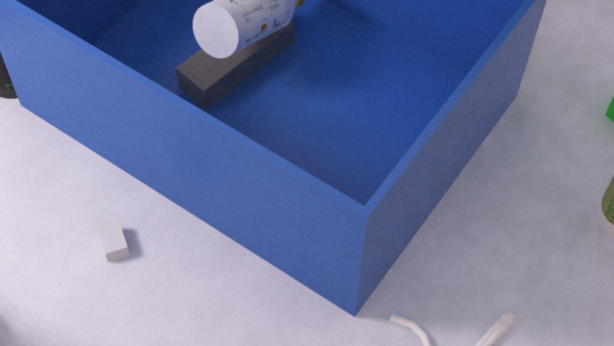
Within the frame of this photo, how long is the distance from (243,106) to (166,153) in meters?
0.151

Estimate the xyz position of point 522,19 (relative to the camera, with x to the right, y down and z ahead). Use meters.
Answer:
(0.183, -0.130, 0.830)

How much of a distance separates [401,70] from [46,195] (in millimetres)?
376

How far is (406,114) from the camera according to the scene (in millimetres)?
975

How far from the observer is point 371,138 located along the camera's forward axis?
37.76 inches

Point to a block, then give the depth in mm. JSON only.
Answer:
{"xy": [231, 71], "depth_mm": 963}

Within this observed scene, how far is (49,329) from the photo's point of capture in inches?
33.34

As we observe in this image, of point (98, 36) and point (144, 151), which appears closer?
point (144, 151)

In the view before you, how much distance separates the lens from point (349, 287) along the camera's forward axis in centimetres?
81.8

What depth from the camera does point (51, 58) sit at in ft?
2.792

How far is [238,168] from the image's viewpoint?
0.784m

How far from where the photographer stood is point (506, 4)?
901mm

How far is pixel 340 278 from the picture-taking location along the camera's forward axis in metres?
0.817

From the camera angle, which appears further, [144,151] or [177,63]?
[177,63]

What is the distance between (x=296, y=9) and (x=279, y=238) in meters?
0.317

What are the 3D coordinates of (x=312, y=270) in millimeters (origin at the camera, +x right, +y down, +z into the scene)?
(5, 83, 839)

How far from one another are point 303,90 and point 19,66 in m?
0.276

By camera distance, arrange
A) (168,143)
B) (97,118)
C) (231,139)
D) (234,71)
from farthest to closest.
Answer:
(234,71), (97,118), (168,143), (231,139)
